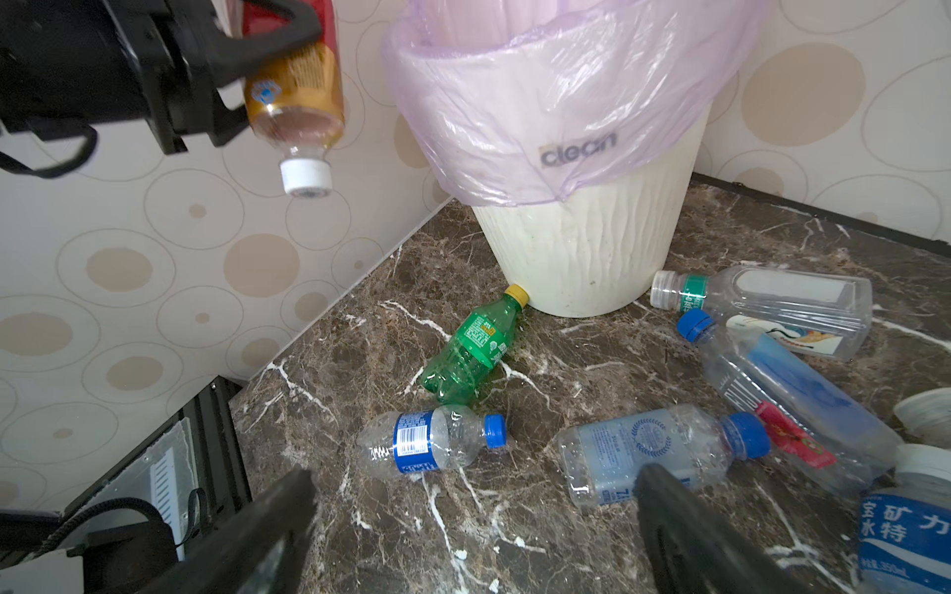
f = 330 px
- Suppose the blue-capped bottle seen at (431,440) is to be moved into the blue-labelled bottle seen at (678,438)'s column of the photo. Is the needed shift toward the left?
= no
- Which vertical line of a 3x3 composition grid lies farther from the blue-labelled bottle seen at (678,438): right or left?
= left
